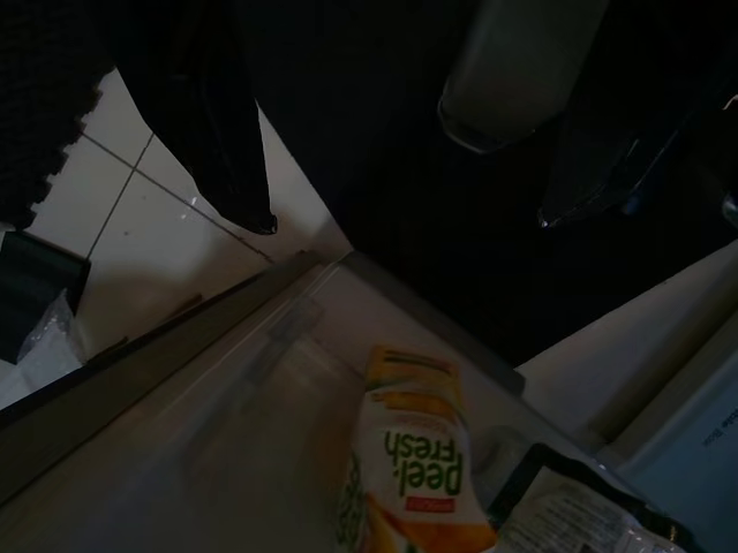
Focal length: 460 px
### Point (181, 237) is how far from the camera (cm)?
72.8cm

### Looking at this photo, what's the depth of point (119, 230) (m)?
0.734m

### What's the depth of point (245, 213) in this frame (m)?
0.102m

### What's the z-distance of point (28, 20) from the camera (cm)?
57.7cm

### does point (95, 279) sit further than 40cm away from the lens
yes

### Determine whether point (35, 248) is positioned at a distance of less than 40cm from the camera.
no

